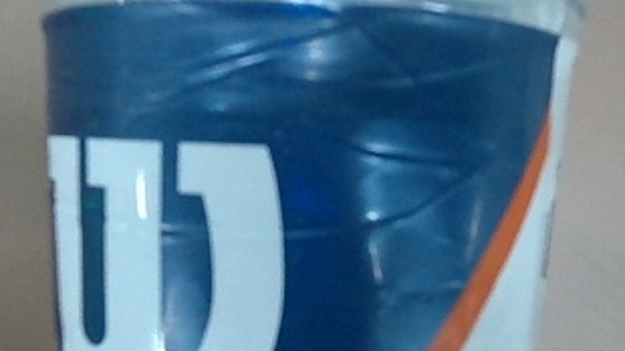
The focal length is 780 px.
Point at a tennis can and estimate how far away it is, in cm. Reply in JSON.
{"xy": [309, 118], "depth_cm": 8.1}
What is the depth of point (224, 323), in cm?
8.5
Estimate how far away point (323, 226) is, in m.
0.083
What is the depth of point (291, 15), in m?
0.079
